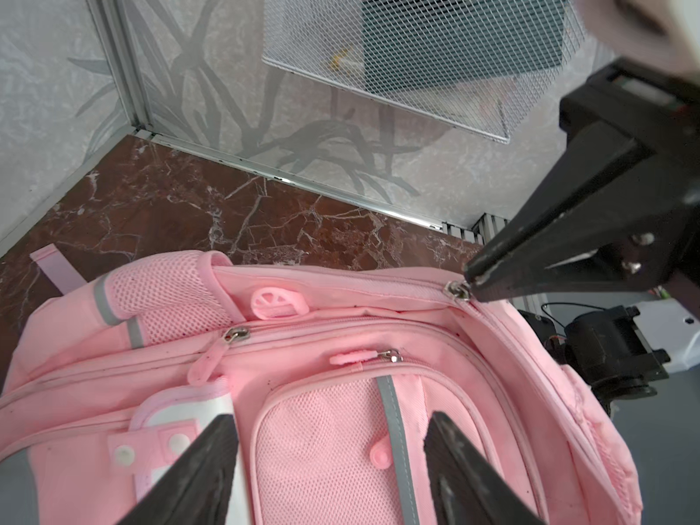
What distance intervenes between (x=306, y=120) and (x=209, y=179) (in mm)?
200

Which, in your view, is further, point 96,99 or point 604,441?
point 96,99

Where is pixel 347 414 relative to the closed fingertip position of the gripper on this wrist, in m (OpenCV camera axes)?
(0.004, 0.038, 0.087)

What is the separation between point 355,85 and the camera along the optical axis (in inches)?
14.74

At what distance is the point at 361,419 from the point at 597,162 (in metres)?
0.168

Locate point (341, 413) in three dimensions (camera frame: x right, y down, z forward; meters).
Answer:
(-0.006, 0.087, 0.182)

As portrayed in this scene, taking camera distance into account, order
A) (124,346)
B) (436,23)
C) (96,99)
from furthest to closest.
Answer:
(96,99), (436,23), (124,346)

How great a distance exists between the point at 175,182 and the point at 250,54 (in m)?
0.232

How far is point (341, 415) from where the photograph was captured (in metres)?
0.182

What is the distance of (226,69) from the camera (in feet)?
1.598

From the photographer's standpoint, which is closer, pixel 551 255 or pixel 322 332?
pixel 551 255

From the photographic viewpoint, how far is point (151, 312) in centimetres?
19.0

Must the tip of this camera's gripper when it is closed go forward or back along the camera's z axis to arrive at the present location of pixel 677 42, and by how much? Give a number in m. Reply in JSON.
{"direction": "back", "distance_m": 0.022}

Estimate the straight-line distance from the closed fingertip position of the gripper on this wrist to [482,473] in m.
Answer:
0.045

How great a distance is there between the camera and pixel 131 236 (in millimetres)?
398

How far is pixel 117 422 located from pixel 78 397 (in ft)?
0.116

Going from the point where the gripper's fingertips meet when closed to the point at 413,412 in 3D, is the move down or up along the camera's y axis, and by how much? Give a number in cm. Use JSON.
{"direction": "down", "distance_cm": 3.4}

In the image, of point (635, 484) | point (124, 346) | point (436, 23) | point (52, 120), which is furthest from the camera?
point (52, 120)

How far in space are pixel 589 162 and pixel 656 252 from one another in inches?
1.69

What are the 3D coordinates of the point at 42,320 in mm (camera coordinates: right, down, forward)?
(-211, 37, 187)

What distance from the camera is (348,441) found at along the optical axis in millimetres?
183

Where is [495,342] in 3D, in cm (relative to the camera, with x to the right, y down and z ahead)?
(7.8, 4.0, 16.5)

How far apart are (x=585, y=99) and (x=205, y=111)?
0.598 meters

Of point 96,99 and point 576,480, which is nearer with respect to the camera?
point 576,480

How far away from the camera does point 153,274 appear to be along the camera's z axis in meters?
0.179

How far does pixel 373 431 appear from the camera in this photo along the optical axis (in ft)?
0.602

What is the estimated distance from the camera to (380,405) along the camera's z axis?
182 mm
